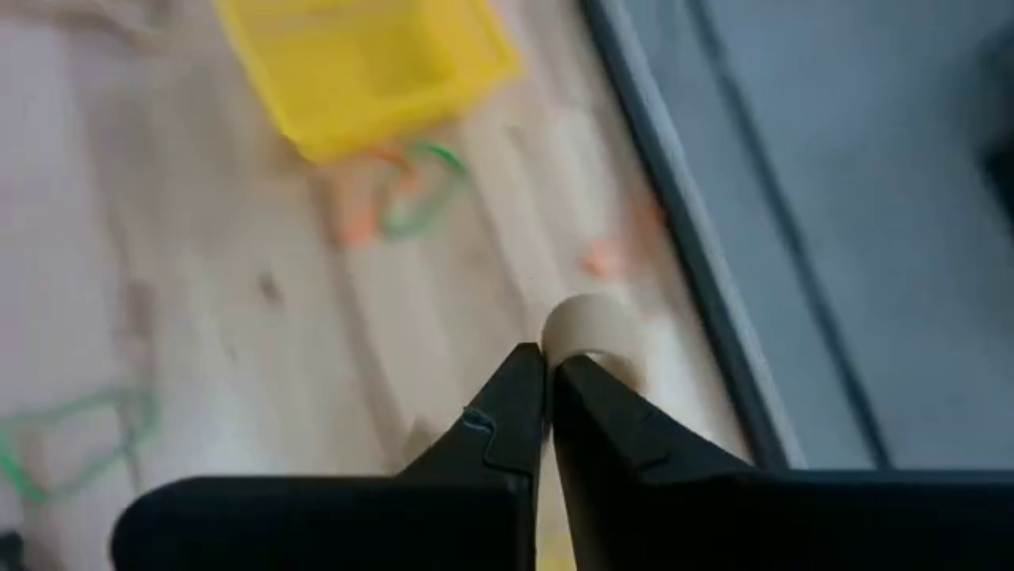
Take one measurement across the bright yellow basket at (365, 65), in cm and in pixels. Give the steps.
Physical span ≈ 14.4 cm
Edges: (252, 80), (501, 80)
Span in the image = 501 − 252 = 249 px
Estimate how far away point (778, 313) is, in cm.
154.2
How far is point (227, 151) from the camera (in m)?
0.32
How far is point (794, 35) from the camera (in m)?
1.92
